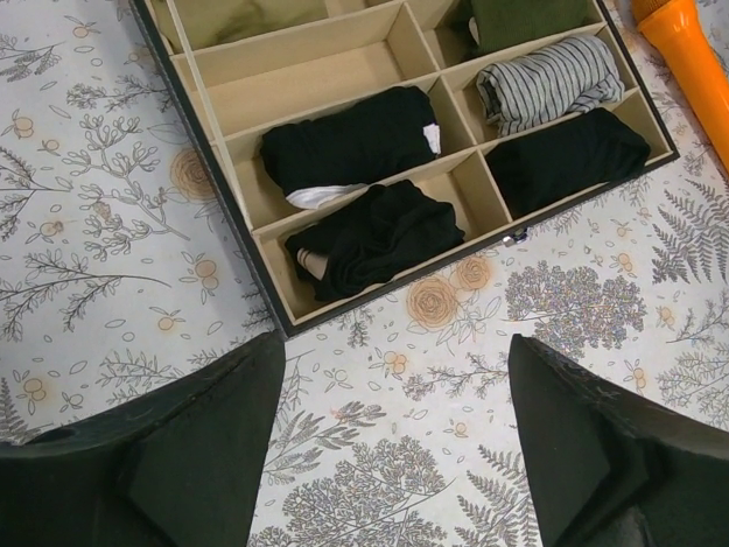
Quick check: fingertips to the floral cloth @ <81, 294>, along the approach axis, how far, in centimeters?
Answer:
10.8 cm from the fingertips.
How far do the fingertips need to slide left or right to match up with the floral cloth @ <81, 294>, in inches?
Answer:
7.6 in left, roughly.
